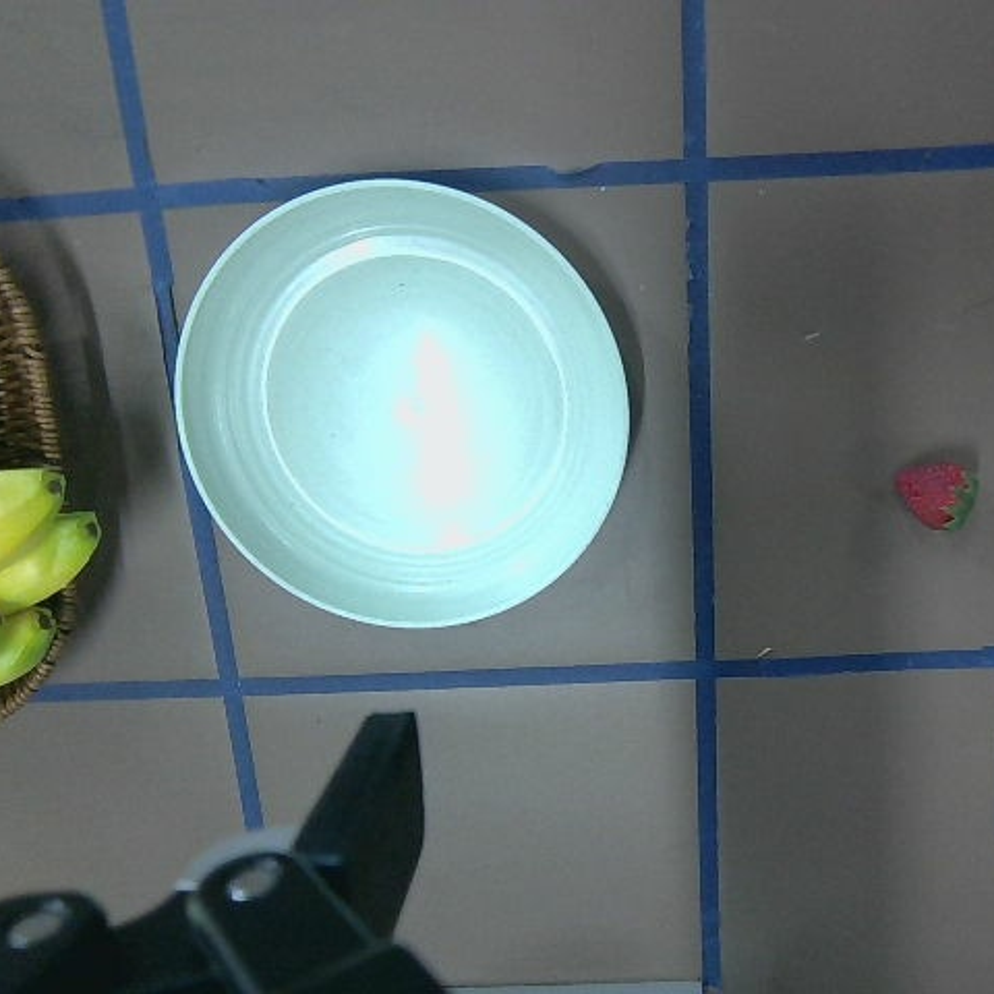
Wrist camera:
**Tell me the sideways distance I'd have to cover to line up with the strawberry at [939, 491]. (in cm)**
Right 12 cm.

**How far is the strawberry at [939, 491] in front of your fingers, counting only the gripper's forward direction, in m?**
0.28 m.

